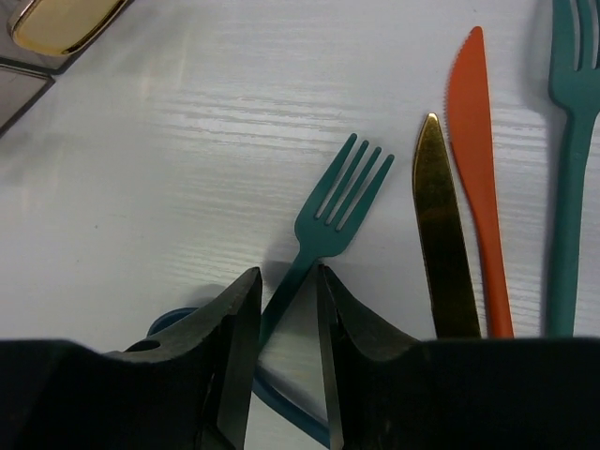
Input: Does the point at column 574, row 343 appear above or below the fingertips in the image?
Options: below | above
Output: below
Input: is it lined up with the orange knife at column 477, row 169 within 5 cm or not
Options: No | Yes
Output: No
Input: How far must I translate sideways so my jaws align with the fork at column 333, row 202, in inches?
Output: Right 0.7 in
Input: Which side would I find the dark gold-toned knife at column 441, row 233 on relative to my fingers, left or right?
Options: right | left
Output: right
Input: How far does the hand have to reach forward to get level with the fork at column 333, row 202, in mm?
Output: 18 mm
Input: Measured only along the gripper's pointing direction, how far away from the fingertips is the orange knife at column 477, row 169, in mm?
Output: 18 mm
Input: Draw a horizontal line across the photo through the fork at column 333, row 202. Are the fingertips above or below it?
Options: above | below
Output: below
